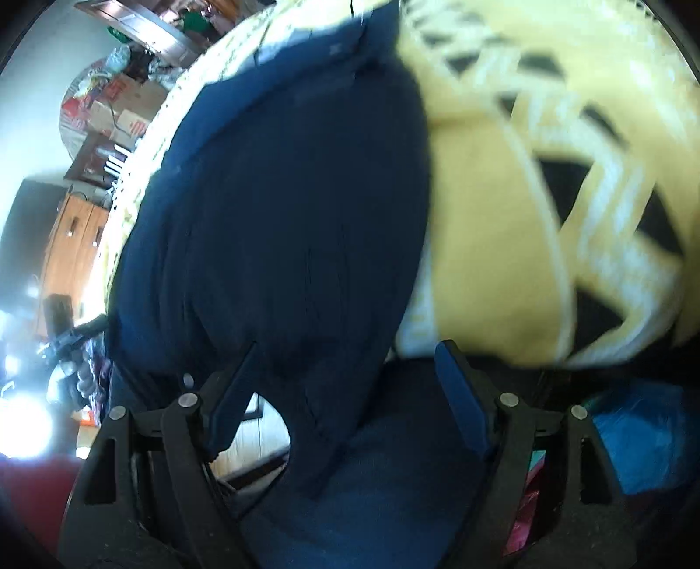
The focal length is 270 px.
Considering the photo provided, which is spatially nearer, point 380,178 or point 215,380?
point 215,380

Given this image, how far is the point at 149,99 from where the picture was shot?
118.4 cm

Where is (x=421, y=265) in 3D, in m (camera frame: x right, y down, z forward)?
(0.036, -0.007, 0.126)

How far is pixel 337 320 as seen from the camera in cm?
14.0

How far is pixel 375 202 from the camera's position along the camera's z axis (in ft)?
0.471

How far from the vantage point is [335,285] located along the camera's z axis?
0.472ft

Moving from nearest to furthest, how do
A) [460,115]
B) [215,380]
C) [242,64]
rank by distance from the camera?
[215,380] → [460,115] → [242,64]

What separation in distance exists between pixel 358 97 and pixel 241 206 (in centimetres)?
12.8

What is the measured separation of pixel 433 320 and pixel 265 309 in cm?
10.2

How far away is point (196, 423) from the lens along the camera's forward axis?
65mm

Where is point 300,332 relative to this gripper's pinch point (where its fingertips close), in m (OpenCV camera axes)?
(-0.027, -0.007, 0.020)

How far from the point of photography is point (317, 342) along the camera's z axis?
14.4 centimetres

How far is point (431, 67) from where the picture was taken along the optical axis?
0.153 metres

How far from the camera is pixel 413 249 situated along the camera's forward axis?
5.05 inches

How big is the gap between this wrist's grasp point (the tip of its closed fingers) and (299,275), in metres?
0.056

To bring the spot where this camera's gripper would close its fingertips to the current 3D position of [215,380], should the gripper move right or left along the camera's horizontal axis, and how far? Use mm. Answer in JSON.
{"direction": "left", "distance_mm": 46}

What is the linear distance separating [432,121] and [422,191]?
5.6 cm

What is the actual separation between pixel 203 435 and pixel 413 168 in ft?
0.501

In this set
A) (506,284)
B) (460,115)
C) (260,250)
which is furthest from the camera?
(260,250)

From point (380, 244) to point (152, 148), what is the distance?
924 millimetres

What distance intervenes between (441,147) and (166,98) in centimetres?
221.0

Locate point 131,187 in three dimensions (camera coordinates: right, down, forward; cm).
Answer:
(-70.8, -30.7, 64.2)

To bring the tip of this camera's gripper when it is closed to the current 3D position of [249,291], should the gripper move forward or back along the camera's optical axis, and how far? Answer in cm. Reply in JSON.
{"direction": "forward", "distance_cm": 4.6}

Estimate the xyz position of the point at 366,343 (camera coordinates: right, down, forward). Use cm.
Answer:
(1.1, 3.1, 13.3)

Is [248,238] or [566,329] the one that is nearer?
[566,329]

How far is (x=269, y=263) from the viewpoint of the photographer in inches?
6.74

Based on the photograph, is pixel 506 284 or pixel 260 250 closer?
pixel 506 284
